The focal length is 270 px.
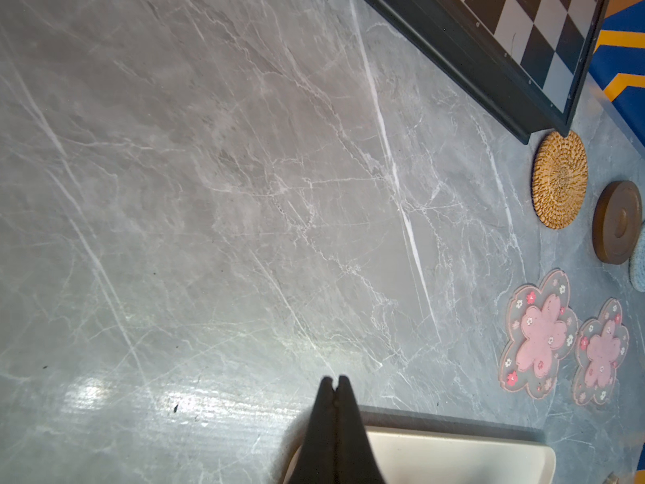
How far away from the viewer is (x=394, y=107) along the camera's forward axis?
0.713 ft

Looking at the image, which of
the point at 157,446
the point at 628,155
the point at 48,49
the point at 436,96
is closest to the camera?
the point at 48,49

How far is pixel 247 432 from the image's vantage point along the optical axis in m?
0.204

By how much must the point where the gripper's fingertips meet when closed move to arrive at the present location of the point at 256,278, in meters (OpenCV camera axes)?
(-0.050, -0.026, 0.099)

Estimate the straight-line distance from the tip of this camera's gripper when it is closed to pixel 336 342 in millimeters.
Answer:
131

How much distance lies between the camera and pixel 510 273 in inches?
11.62

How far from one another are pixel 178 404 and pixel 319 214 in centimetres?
15.2

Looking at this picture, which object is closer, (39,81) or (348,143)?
(39,81)

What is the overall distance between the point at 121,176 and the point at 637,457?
2.886 ft

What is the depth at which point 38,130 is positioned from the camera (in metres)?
0.145

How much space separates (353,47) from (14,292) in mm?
248

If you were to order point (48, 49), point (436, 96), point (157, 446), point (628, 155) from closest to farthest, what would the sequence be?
point (48, 49)
point (157, 446)
point (436, 96)
point (628, 155)

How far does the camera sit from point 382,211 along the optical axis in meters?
0.224

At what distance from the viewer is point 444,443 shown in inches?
10.98

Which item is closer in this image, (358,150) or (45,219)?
(45,219)

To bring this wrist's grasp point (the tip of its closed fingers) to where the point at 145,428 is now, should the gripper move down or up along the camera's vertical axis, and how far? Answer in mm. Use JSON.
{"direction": "down", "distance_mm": 61}

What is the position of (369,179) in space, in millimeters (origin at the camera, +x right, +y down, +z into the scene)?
(38, -47, 217)

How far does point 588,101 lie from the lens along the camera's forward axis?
0.315 metres

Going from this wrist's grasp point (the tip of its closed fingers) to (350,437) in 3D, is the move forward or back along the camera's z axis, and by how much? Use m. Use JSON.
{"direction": "back", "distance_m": 0.028}

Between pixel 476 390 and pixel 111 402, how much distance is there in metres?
0.328

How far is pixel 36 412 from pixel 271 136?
0.200 meters

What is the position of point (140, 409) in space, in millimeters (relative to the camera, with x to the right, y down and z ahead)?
(-113, 98, 177)

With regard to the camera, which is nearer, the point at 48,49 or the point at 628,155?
the point at 48,49

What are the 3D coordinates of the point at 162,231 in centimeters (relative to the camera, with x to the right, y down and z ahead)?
(-9.7, -0.6, 17.0)

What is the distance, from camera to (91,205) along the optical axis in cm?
15.6

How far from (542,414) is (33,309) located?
0.520 m

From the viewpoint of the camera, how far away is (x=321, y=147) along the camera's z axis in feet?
0.654
